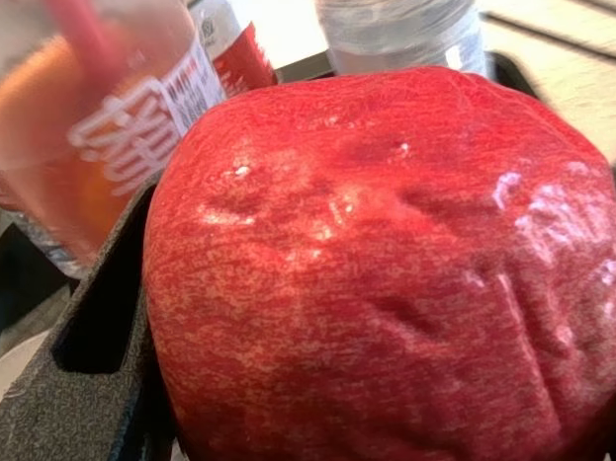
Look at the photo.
Estimate the distance from the camera to pixel [82, 226].
[A] 18.5 cm
[B] 11.0 cm
[A] 18.5 cm
When you look at this photo, can you tell me which of the two, pixel [183, 109] or pixel [557, 89], is positioned farther away from the camera that took it?
[A] pixel [183, 109]
[B] pixel [557, 89]
[B] pixel [557, 89]
Tell me how far into the scene pixel [47, 217] sits, measured from the camera.
[A] 18.4 cm
[B] 9.8 cm
[A] 18.4 cm
Please report the distance between the lens and pixel [31, 197].
[A] 11.1 cm
[B] 17.8 cm
[B] 17.8 cm
Pixel [44, 203] closer than 8 cm to the lens?
[A] No
[B] Yes
[A] No
